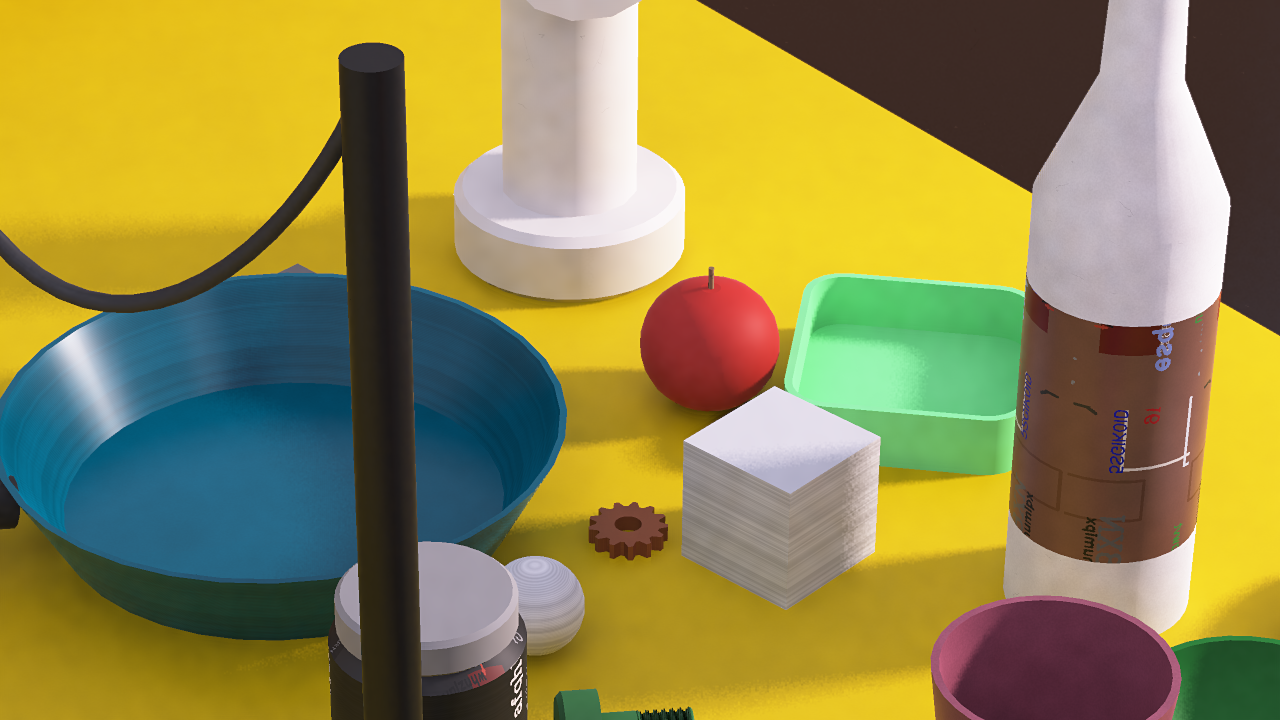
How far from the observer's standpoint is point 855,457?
1498mm

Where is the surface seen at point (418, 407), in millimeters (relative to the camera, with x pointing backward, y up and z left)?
(-1622, -21, 98)

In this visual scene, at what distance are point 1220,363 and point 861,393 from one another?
16.8cm

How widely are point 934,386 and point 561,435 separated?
0.659ft

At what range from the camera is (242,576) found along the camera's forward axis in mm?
1511

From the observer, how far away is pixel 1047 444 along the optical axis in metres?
1.447

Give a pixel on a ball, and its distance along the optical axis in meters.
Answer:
(547, 602), 1.449 meters

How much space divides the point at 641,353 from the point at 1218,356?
0.268 m

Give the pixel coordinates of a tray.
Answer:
(914, 366)

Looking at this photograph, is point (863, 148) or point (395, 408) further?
point (863, 148)

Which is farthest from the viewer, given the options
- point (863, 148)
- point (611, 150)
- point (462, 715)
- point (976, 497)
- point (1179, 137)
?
point (863, 148)

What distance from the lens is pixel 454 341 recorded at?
63.65 inches

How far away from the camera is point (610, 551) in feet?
5.018

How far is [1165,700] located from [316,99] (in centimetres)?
72.6

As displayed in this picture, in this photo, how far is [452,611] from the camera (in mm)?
1298

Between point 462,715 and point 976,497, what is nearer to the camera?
point 462,715

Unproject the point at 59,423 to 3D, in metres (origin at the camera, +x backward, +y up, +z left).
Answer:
(-1.576, -0.027, 0.249)

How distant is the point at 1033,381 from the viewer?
56.77 inches

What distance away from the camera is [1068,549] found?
4.801 feet
